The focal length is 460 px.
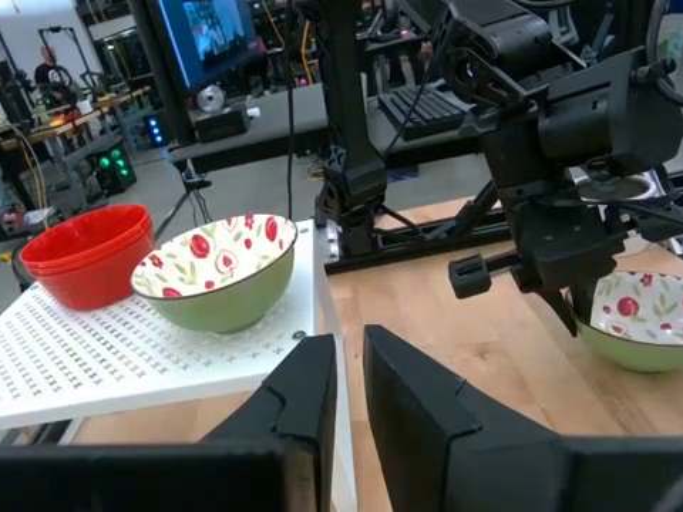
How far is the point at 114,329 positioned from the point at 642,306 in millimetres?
490

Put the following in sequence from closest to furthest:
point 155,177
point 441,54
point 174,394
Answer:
point 174,394 < point 441,54 < point 155,177

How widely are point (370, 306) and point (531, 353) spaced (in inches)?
7.82

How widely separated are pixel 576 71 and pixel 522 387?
0.27m

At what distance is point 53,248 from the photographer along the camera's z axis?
1.391ft

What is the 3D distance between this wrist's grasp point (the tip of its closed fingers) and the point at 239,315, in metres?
0.20

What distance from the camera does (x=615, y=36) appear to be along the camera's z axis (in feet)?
1.90

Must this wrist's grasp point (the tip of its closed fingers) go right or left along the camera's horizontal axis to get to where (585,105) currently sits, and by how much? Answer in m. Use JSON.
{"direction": "right", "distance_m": 0.169}

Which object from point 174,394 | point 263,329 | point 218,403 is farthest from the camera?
point 218,403

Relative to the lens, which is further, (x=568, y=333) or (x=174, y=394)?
(x=568, y=333)

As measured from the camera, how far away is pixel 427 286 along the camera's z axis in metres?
0.62

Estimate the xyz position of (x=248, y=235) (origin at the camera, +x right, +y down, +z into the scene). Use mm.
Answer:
(-78, -17, 378)

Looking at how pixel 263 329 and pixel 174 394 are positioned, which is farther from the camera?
pixel 263 329

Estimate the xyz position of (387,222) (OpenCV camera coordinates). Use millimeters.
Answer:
(77, -57, 798)

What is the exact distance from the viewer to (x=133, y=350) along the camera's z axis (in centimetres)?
32.9

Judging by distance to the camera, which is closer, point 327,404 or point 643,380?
point 327,404

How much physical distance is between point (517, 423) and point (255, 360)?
0.809ft

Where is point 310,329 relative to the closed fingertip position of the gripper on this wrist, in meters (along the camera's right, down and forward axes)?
(-0.021, 0.029, 0.202)

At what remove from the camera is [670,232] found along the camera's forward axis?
38.4 centimetres

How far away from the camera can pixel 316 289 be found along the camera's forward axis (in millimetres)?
370

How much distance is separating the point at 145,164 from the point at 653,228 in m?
5.86

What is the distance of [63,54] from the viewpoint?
185.66 inches

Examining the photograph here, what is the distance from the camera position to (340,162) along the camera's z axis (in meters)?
0.61

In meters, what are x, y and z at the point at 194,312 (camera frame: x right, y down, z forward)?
(-0.092, 0.035, 0.281)

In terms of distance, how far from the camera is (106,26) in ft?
15.99

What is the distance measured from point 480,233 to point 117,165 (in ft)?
15.94

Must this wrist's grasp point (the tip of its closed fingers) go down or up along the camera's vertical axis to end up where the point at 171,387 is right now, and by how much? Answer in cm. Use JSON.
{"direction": "down", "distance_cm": 6.4}
